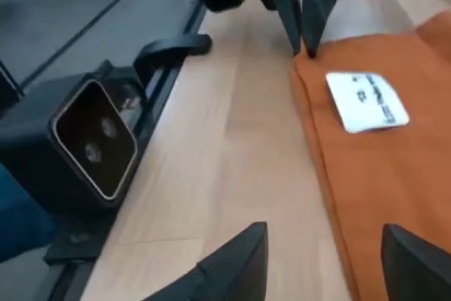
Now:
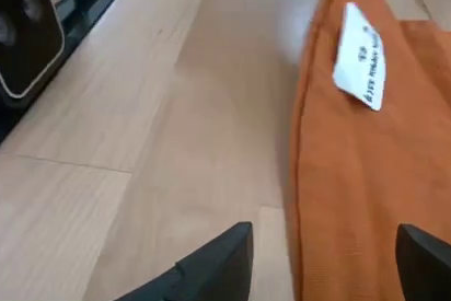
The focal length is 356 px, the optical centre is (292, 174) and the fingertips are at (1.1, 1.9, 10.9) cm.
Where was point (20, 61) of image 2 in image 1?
[107, 171]
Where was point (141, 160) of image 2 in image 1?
[209, 224]
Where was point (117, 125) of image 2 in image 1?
[187, 200]
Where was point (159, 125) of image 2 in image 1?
[219, 191]
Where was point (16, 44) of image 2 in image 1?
[103, 159]
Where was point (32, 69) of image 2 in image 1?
[117, 174]
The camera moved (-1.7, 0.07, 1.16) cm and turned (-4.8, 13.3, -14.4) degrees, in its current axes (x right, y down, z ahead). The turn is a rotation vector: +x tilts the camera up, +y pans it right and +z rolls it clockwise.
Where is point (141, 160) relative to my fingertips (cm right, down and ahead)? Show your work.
Same point in image 1: (209, 224)
Lens distortion: small
Without the rotation = (209, 224) rotated by (4.8, -13.3, 14.4) degrees = (110, 162)
Shift in x = 110 - 141 = -31 px
Pixels from centre = 110 - 292 = -182 px
Depth = (focal length × move right - pixels from centre × move ahead) / shift = (356 × (-1.7) - (-182) × 1.16) / (-31) = (-605.2 - (-211.12)) / (-31) = -394.08 / (-31) = 12.7 cm
Right of the camera = (x - centre x) × depth / focal length = (141 - 292) × 12.7 / 356 = -5.4 cm
Down from the camera = (y - centre y) × depth / focal length = (160 - 174) × 12.7 / 356 = -0.5 cm
Offset = (right, down, depth) - fingertips = (-5.4, -0.5, 12.7) - (1.1, 1.9, 10.9) = (-6.5, -2.4, 1.8) cm
Between the fingers? no
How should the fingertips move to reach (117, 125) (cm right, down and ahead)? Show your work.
Same point in image 1: (187, 200)
Lens distortion: small
Without the rotation = (187, 200) rotated by (4.8, -13.3, 14.4) degrees = (90, 131)
Shift in x = 90 - 117 = -27 px
Pixels from centre = 90 - 292 = -202 px
Depth = (focal length × move right - pixels from centre × move ahead) / shift = (356 × (-1.7) - (-202) × 1.16) / (-27) = (-605.2 - (-234.32)) / (-27) = -370.88 / (-27) = 13.7 cm
Right of the camera = (x - centre x) × depth / focal length = (117 - 292) × 13.7 / 356 = -6.7 cm
Down from the camera = (y - centre y) × depth / focal length = (125 - 174) × 13.7 / 356 = -1.9 cm
Offset = (right, down, depth) - fingertips = (-6.7, -1.9, 13.7) - (1.1, 1.9, 10.9) = (-7.8, -3.8, 2.8) cm
Between the fingers? no
